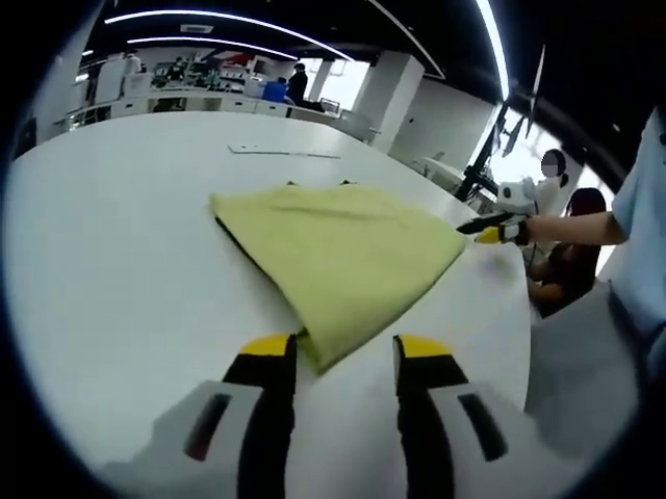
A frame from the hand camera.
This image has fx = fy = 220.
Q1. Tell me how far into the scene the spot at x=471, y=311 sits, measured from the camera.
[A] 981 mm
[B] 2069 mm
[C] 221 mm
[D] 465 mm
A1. [C]

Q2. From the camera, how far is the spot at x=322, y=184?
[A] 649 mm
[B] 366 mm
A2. [B]

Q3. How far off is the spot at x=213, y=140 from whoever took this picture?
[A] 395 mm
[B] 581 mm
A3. [A]

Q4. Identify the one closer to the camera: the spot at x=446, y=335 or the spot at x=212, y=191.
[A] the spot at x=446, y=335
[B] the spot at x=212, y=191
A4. [A]

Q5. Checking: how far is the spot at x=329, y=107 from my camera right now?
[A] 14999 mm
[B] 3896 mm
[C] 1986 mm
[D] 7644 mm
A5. [B]

